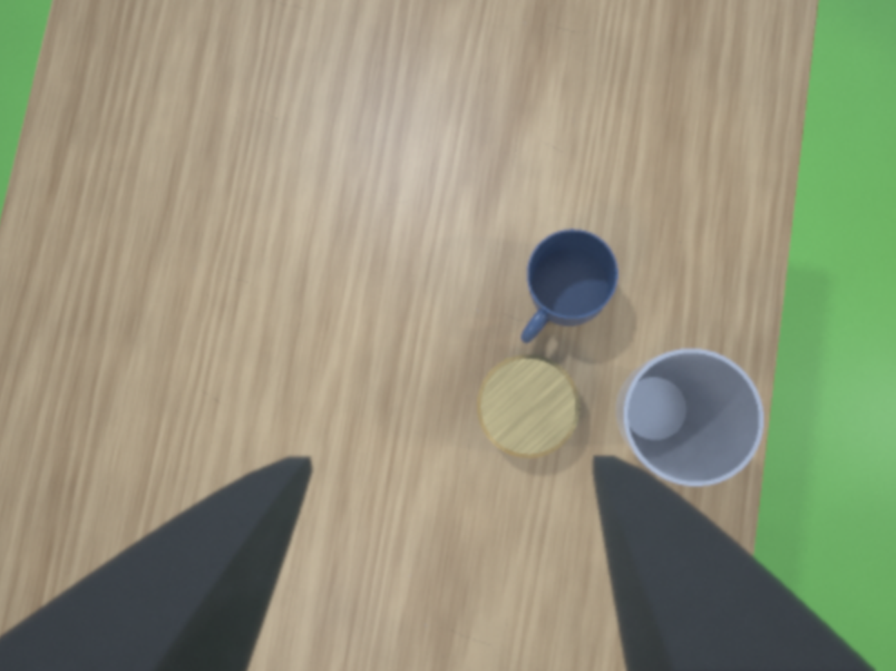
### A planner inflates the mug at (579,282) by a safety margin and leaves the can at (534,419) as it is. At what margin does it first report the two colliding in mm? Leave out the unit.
9

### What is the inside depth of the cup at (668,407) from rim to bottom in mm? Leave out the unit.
124

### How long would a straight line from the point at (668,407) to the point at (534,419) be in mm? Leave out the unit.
118

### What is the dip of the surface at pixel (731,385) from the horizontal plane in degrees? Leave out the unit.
88

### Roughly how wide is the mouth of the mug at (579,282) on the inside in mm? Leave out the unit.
68

